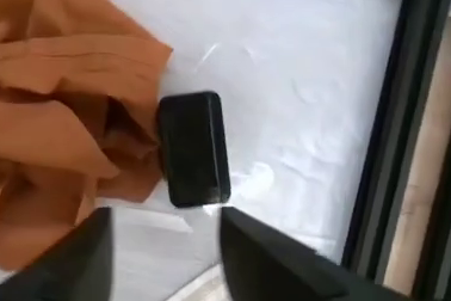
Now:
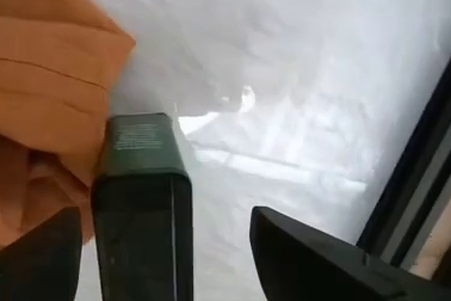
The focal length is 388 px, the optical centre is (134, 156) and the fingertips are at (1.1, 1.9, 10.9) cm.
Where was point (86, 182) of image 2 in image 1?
[147, 130]
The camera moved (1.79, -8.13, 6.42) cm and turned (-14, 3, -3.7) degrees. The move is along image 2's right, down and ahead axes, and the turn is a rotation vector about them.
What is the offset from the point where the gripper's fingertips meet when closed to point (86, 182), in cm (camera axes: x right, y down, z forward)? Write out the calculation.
Same point in image 1: (147, 130)
Lens distortion: small
Without the rotation = (147, 130) rotated by (14, -3, 3.7) degrees = (132, 32)
Disparity in y = 32 − 182 = -150 px
Pixels from centre = 32 − 156 = -124 px
Depth = (focal length × move down − pixels from centre × move ahead) / disparity = (388 × (-8.13) − (-124) × 6.42) / (-150) = (-3154.44 − (-796.08)) / (-150) = -2358.36 / (-150) = 15.7 cm
Right of the camera = (x − centre x) × depth / focal length = (86 − 134) × 15.7 / 388 = -1.9 cm
Down from the camera = (y − centre y) × depth / focal length = (182 − 156) × 15.7 / 388 = 1.1 cm
Offset = (right, down, depth) − fingertips = (-1.9, 1.1, 15.7) − (1.1, 1.9, 10.9) = (-3.0, -0.8, 4.8) cm
Between the fingers? no
